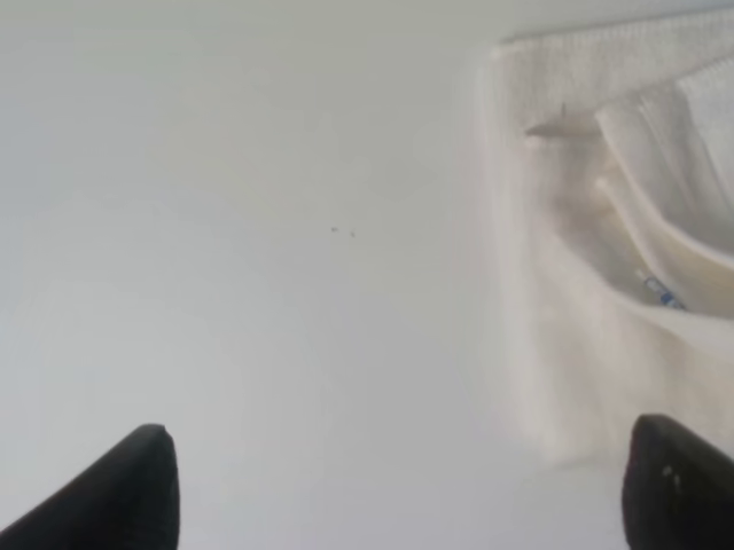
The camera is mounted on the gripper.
[request] Tell me whether the towel at (618,262) sits left of the fingers.
[reply] No.
[request] how far in front of the tool tip is the towel at (618,262), along the approach
Measure in cm.
[reply] About 16.5 cm.
